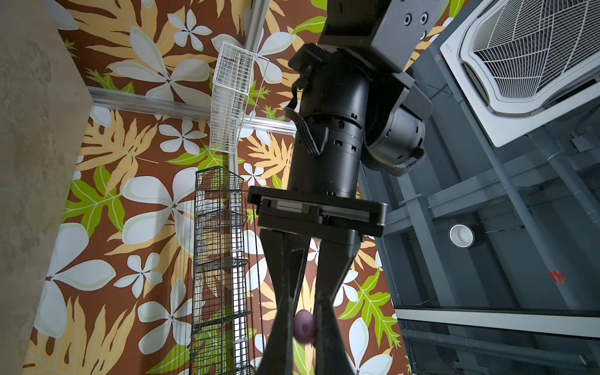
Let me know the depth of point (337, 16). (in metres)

0.167 metres.

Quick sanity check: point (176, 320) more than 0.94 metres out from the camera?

No.

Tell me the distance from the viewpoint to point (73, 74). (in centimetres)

50.2 centimetres.

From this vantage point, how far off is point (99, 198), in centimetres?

55.1 centimetres.

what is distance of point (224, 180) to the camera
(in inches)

27.3 inches.

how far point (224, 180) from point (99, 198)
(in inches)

12.4 inches.

